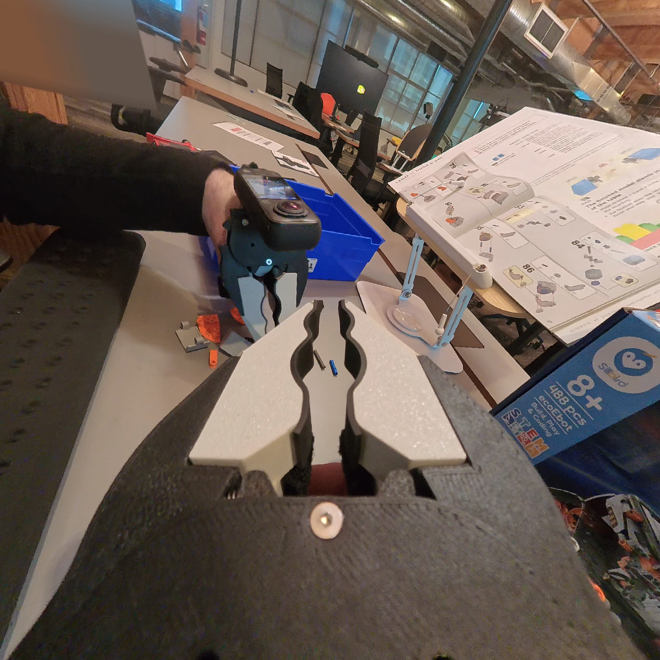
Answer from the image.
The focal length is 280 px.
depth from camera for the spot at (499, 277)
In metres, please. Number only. 0.331
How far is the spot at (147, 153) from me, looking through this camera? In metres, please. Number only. 0.285
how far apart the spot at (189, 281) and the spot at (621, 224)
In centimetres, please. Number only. 53.7
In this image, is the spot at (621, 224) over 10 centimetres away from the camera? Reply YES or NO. YES
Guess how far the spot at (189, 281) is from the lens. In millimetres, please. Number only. 397
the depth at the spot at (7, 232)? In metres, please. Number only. 0.554
